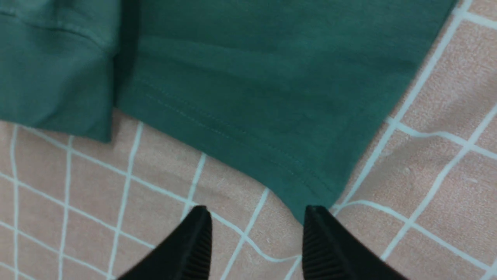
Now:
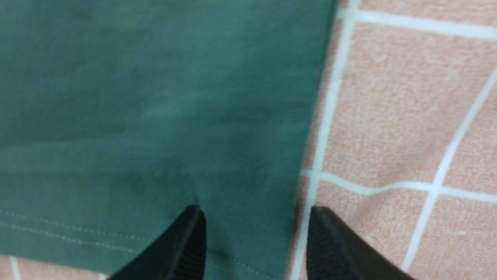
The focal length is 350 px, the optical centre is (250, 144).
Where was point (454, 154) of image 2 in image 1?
[490, 123]
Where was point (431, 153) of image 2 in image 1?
[476, 118]
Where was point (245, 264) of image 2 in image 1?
[317, 170]
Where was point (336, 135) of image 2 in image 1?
[420, 91]
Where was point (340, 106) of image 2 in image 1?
[430, 71]
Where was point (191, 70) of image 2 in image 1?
[343, 21]
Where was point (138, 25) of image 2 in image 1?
out of view
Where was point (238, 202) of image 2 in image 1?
[333, 123]
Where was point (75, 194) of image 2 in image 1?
[218, 89]
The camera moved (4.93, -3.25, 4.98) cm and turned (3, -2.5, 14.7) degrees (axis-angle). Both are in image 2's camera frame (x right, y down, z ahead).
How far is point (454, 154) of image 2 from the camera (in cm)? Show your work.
Match in image 1: (490, 123)
Lens distortion: small
Without the rotation = (490, 123) rotated by (-3, 2.5, -14.7) degrees = (500, 77)
Shift in y = 77 - 154 = -77 px
Pixels from centre = 77 - 144 = -67 px
Depth = (focal length · move down - pixels from centre · move ahead) / shift = (350 · (-3.25) - (-67) · 4.98) / (-77) = (-1137.5 - (-333.66)) / (-77) = -803.84 / (-77) = 10.4 cm
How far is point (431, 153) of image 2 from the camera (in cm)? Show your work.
Match in image 1: (476, 118)
Lens distortion: small
Without the rotation = (476, 118) rotated by (-3, 2.5, -14.7) degrees = (484, 76)
Shift in y = 76 - 153 = -77 px
Pixels from centre = 76 - 144 = -68 px
Depth = (focal length · move down - pixels from centre · move ahead) / shift = (350 · (-3.25) - (-68) · 4.98) / (-77) = (-1137.5 - (-338.64)) / (-77) = -798.86 / (-77) = 10.4 cm
